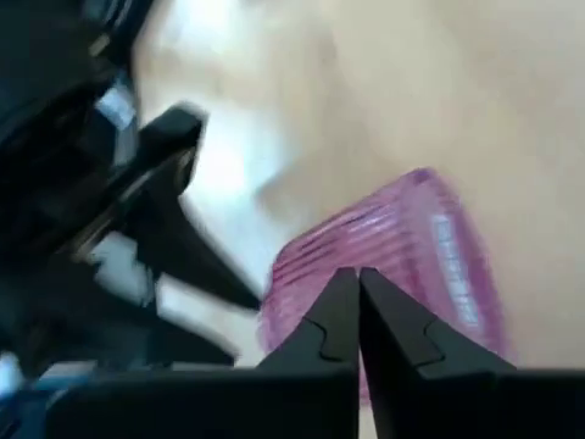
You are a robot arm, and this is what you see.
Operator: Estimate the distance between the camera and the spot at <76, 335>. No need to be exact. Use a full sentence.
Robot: Looking through the camera, the spot at <76, 335> is about 15 cm away.
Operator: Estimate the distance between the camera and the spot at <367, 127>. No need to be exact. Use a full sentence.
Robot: Looking through the camera, the spot at <367, 127> is about 18 cm away.
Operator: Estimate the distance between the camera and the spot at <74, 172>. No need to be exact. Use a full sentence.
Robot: Looking through the camera, the spot at <74, 172> is about 17 cm away.
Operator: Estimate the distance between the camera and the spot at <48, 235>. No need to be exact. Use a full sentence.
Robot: Looking through the camera, the spot at <48, 235> is about 15 cm away.
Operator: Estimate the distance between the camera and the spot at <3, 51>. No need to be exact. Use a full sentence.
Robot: Looking through the camera, the spot at <3, 51> is about 12 cm away.
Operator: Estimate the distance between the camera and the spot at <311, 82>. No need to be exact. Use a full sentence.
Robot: Looking through the camera, the spot at <311, 82> is about 21 cm away.
